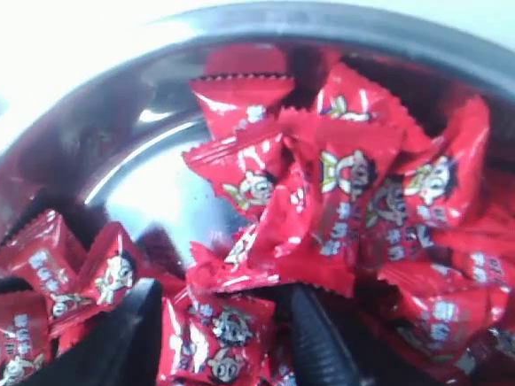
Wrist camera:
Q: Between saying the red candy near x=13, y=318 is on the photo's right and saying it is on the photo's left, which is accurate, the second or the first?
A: the second
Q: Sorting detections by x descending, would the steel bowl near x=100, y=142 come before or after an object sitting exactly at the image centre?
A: after
